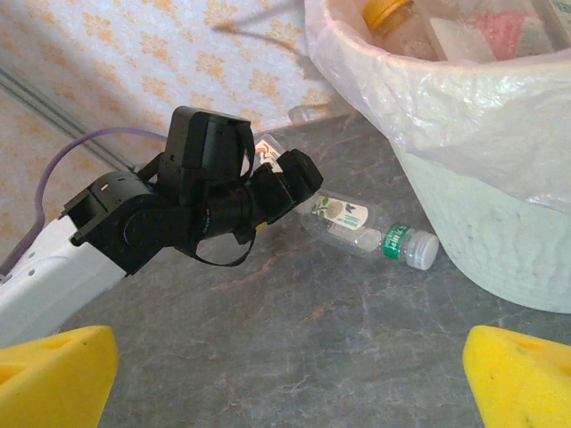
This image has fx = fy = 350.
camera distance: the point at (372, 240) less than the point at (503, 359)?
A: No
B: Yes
A: No
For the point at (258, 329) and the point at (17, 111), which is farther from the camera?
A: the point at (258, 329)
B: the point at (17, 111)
B: the point at (17, 111)
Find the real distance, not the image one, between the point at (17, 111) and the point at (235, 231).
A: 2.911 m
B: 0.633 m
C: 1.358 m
B: 0.633 m
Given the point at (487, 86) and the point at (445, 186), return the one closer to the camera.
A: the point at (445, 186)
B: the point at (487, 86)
B: the point at (487, 86)
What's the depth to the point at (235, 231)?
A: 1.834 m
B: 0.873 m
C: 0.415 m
C: 0.415 m
